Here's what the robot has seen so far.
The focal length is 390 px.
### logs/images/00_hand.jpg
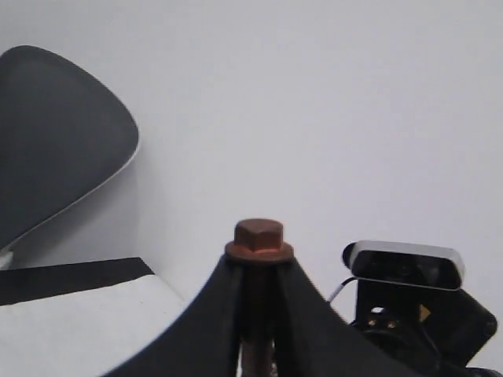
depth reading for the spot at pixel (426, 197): 25.6 inches
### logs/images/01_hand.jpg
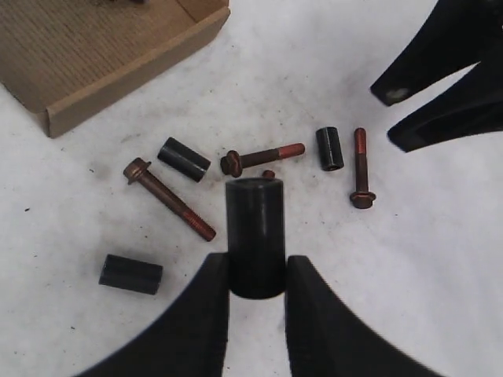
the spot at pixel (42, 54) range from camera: 10.4 inches
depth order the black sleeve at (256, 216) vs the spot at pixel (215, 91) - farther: the spot at pixel (215, 91)
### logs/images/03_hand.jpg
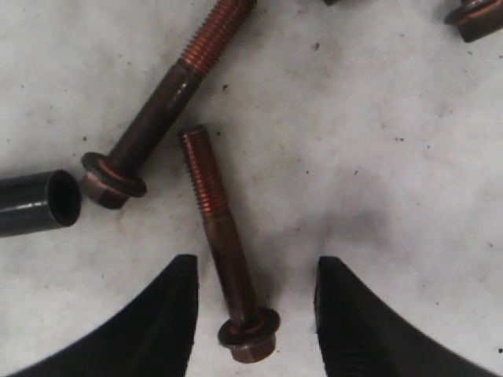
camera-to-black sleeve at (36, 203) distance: 4.4 inches
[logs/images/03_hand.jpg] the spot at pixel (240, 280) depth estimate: 4.7 inches
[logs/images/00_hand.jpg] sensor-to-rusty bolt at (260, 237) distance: 4.2 inches
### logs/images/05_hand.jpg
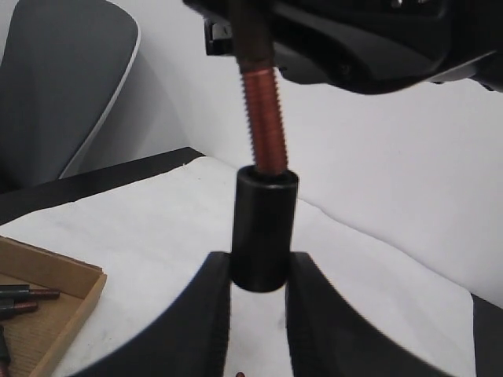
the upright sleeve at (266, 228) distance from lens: 4.1 inches
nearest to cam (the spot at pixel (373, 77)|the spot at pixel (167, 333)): the spot at pixel (167, 333)
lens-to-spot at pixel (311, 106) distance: 29.0 inches
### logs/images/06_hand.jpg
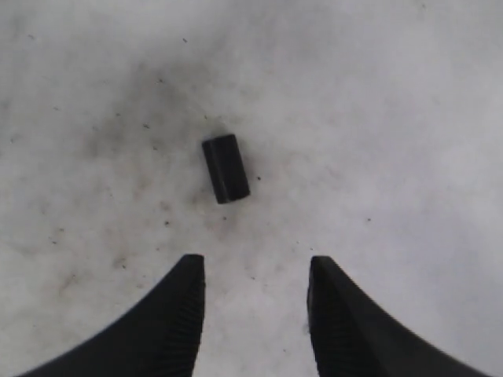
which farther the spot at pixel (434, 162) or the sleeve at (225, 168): the spot at pixel (434, 162)
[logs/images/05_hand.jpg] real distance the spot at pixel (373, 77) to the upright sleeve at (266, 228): 2.8 inches
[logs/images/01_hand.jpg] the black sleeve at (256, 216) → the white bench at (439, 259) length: 11.0 inches
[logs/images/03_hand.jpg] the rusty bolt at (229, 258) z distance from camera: 4.7 inches
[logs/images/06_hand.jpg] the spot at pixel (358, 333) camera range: 3.0 inches
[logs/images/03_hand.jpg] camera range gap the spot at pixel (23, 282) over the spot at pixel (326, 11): 0.9 inches
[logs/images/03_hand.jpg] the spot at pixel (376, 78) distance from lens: 4.6 inches
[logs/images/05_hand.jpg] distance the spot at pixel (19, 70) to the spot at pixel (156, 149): 13.7 inches
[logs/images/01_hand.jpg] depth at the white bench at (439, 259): 13.2 inches
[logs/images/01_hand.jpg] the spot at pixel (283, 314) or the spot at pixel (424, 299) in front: the spot at pixel (283, 314)
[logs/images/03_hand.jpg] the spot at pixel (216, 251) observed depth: 4.7 inches
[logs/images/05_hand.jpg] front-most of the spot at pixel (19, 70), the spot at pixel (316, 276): the spot at pixel (316, 276)
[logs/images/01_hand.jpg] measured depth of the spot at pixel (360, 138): 13.2 inches
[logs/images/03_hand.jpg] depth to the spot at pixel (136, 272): 5.2 inches
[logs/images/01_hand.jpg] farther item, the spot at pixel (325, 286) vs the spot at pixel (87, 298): the spot at pixel (87, 298)
